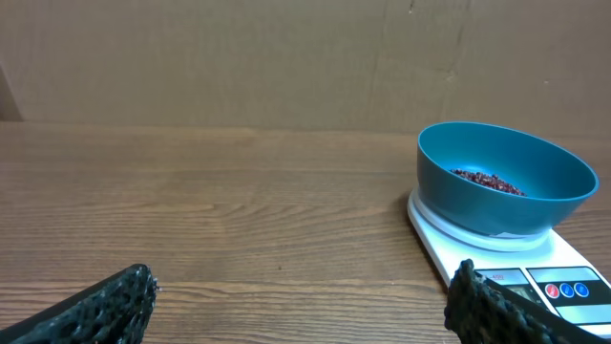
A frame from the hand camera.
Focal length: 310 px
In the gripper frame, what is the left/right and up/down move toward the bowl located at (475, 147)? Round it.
right by 22 cm, then down by 7 cm
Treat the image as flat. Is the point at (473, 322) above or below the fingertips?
below
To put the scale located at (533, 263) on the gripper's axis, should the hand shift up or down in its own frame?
down
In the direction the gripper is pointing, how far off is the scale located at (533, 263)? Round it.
16 cm
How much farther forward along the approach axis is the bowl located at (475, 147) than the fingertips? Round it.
30 cm
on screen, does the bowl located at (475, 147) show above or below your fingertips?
above
